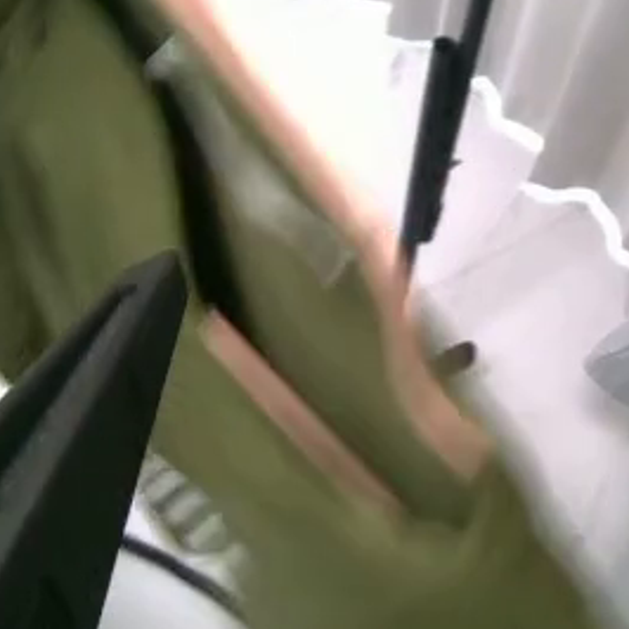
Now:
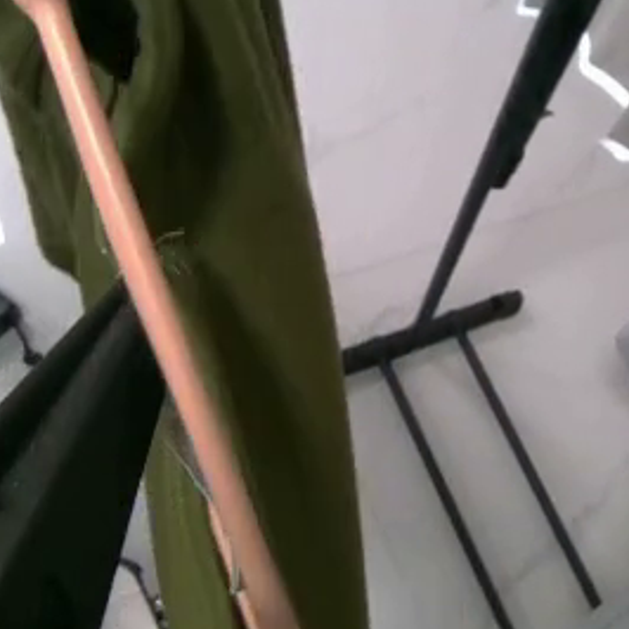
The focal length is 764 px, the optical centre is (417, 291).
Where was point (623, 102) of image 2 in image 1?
[535, 148]
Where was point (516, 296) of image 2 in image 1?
[468, 347]
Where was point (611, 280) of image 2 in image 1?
[557, 314]
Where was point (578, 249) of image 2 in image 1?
[520, 291]
